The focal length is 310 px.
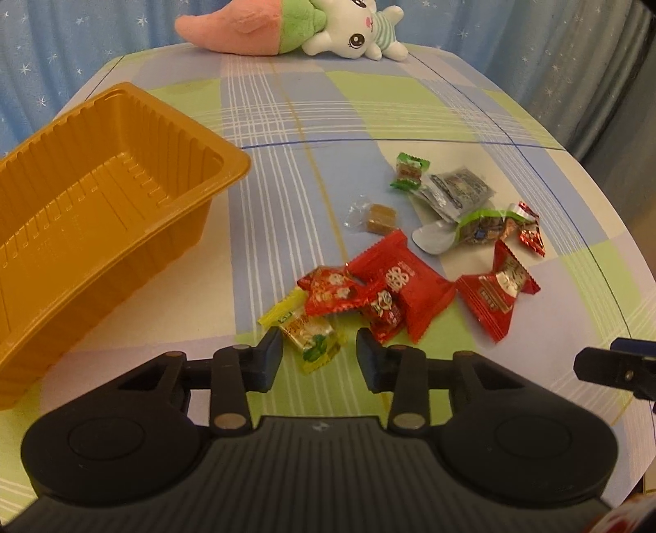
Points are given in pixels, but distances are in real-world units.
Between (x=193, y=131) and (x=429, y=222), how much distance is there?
189mm

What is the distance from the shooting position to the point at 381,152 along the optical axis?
0.280m

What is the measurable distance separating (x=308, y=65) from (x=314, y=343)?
405 mm

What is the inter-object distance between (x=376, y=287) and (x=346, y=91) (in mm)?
291

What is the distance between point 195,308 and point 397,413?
147 mm

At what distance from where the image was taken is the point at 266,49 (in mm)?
380

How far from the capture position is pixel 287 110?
12.13 inches

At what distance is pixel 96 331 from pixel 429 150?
1.104 feet

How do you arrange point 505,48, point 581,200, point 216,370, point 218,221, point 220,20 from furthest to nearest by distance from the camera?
point 505,48 > point 220,20 > point 581,200 > point 218,221 > point 216,370

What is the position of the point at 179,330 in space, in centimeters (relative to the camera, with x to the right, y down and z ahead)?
(-8.5, 4.2, 16.7)

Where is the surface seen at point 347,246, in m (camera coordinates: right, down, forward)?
(0.019, -0.009, 0.215)

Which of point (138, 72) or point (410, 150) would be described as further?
point (138, 72)

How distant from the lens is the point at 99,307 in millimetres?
149

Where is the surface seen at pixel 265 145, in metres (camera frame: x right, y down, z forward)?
(-0.051, -0.106, 0.268)

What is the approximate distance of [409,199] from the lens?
0.249m

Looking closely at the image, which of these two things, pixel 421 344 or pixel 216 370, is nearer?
pixel 216 370

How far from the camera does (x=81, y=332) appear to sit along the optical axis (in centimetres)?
14.7

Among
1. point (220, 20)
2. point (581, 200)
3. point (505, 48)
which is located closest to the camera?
point (581, 200)

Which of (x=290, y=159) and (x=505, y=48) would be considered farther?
(x=505, y=48)

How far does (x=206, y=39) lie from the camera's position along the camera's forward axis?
0.373 m

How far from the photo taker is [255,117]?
0.966 ft

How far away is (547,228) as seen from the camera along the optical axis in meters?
0.255

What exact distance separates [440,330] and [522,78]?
93.7 centimetres
